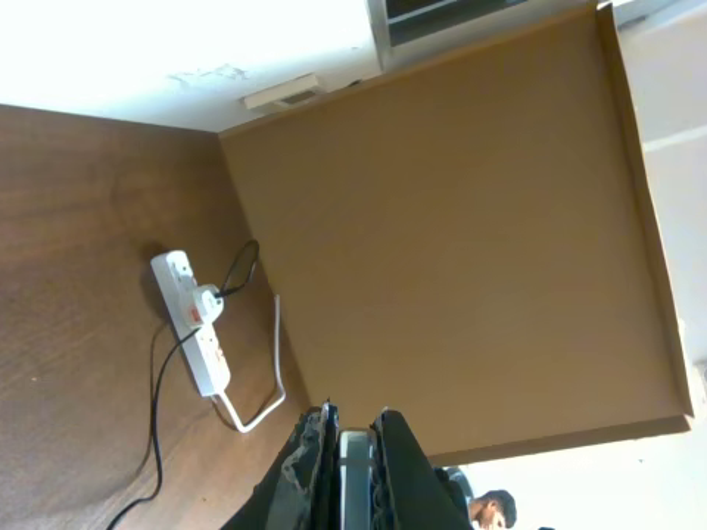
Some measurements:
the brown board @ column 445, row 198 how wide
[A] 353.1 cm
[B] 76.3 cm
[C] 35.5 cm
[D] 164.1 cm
[B] 76.3 cm
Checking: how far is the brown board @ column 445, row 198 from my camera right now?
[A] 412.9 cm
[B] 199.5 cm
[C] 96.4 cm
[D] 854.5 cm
[C] 96.4 cm
